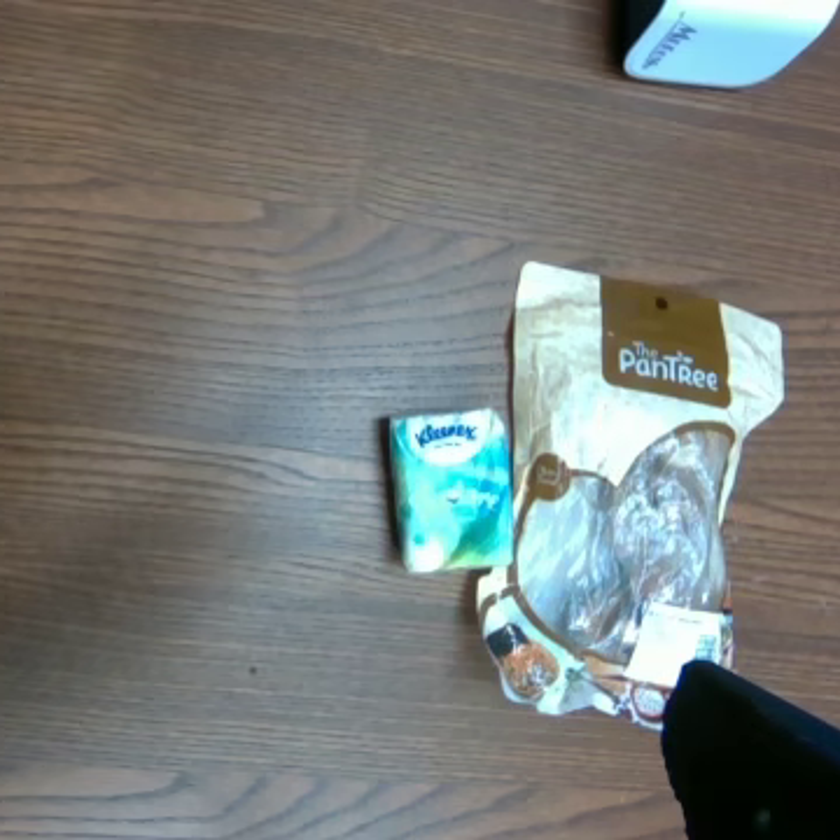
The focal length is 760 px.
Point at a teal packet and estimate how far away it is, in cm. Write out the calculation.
Position in the image: (451, 446)
Opposite edges: (445, 413), (461, 568)
Size in pixels = sqrt((461 - 445)^2 + (568 - 413)^2) = 156 px
True size ≈ 7.5 cm
Depth = focal length * true size / size in pixels = 760 * 7.5 / 156 = 36.5 cm
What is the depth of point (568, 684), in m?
0.373
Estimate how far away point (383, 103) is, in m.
0.394
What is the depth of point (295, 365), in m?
0.383
